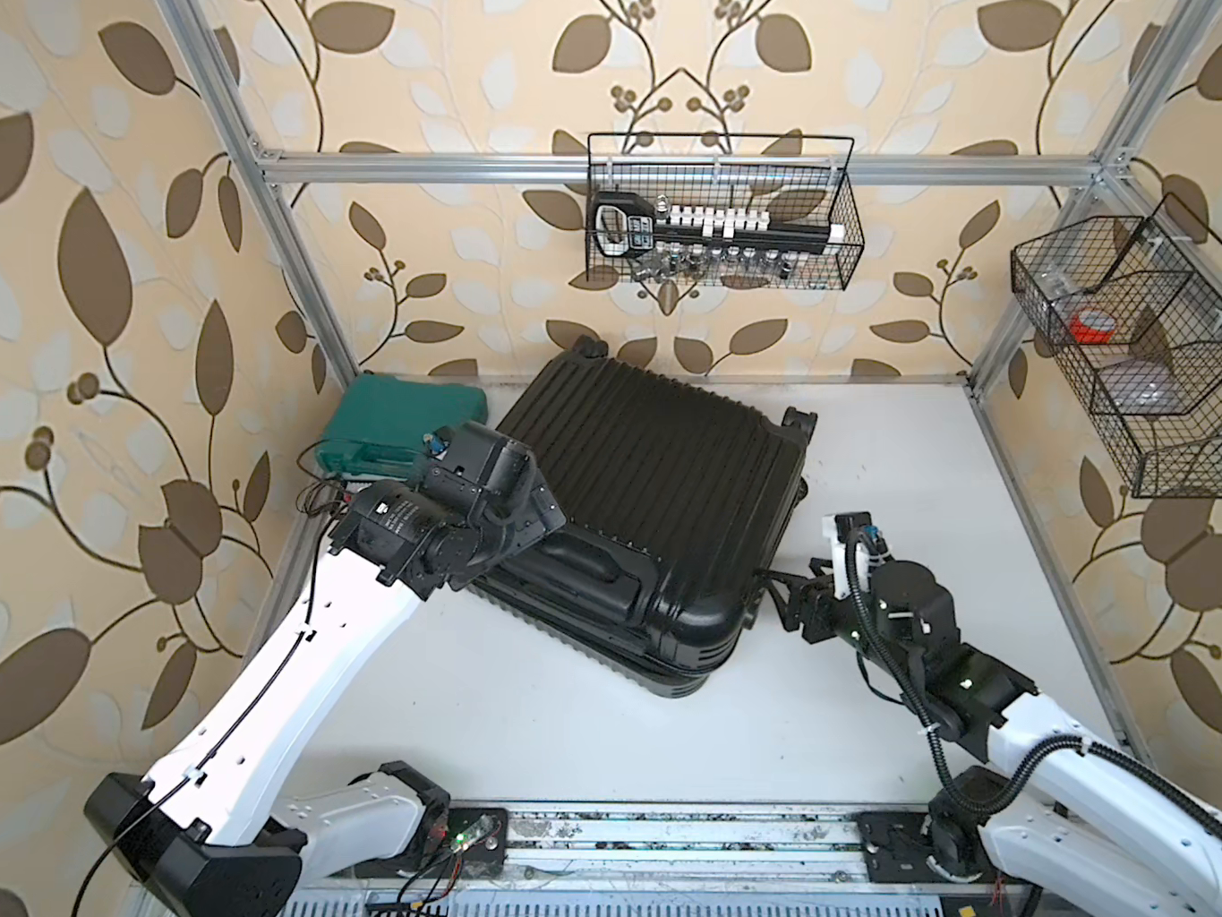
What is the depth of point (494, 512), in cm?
56.3
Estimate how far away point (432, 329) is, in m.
1.20
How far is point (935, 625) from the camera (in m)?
0.59
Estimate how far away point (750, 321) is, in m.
1.19
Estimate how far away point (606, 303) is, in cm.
114.1
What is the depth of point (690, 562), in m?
0.75
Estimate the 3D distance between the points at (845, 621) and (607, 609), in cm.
25.8
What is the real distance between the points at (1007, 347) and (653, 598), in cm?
88.3
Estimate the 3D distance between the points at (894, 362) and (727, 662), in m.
0.73
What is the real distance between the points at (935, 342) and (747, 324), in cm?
34.9
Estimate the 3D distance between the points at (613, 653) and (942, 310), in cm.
83.1
